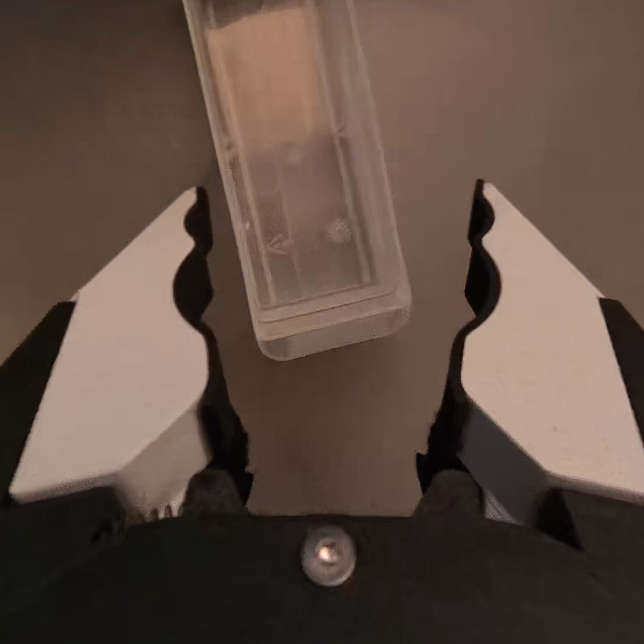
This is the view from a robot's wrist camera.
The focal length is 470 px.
distance from camera to the spot at <567, 409> = 0.07 m
line length the spot at <45, 391> to the spot at <610, 253> = 0.23 m
closest between the spot at <206, 136> and the spot at <610, 253> = the spot at <206, 136>
closer to viewer the spot at <43, 191> vs the spot at <45, 417> = the spot at <45, 417>
range to the spot at <45, 391> = 0.08 m
